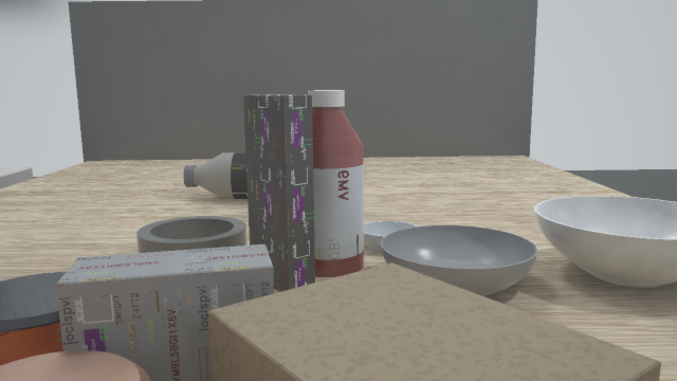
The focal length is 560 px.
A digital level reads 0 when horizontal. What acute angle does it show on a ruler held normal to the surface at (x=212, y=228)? About 0 deg.
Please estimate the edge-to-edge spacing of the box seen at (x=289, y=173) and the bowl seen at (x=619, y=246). About 7.0 inches.
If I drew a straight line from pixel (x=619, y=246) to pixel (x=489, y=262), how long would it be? About 4.3 inches.
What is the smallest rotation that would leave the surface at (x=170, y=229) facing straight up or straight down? About 90 deg.
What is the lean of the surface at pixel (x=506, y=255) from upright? About 41 deg.
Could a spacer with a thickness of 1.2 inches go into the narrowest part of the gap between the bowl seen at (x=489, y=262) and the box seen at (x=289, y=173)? Yes.
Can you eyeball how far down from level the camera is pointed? About 11 deg.
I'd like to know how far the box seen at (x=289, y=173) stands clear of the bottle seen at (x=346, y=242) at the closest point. About 0.5 inches.
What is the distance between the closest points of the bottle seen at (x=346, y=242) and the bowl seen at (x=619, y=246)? About 5.5 inches.
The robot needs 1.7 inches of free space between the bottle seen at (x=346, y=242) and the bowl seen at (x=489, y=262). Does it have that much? No.
